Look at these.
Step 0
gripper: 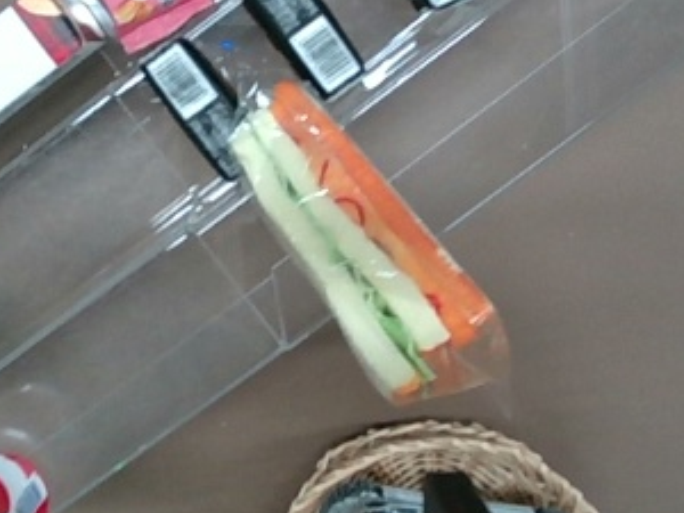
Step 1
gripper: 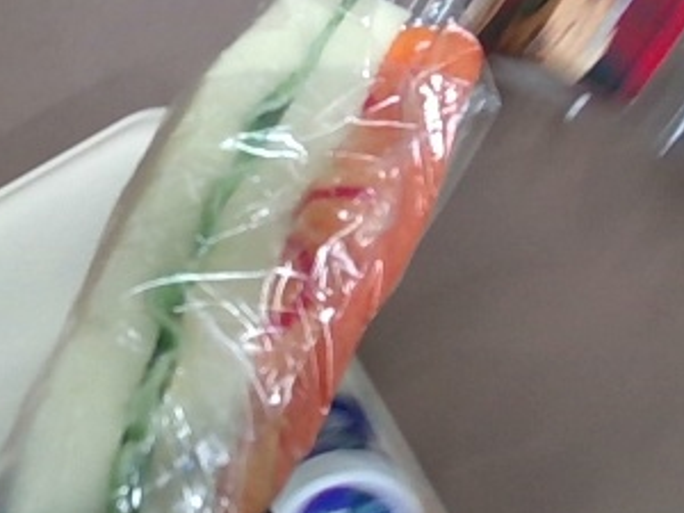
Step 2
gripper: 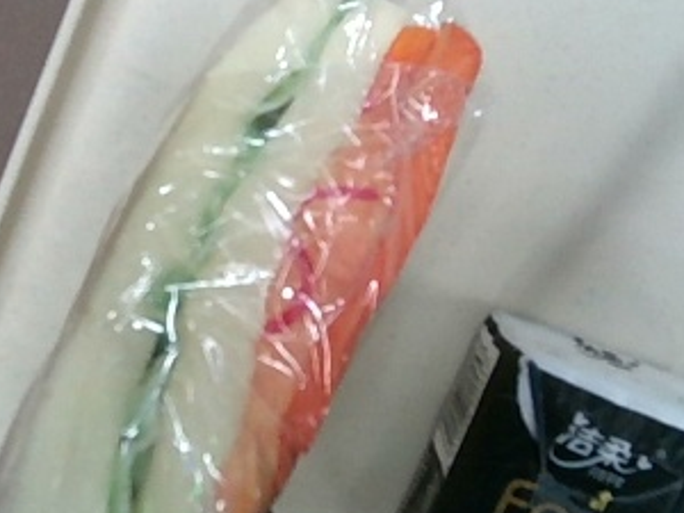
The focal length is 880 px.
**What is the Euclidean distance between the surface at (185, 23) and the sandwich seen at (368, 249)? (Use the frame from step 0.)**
Roughly 0.210 m.

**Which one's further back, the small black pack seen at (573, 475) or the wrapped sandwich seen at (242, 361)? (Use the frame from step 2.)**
The small black pack.

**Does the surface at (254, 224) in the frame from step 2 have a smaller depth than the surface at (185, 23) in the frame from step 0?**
Yes.

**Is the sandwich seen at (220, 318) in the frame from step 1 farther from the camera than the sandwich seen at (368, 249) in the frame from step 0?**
No.

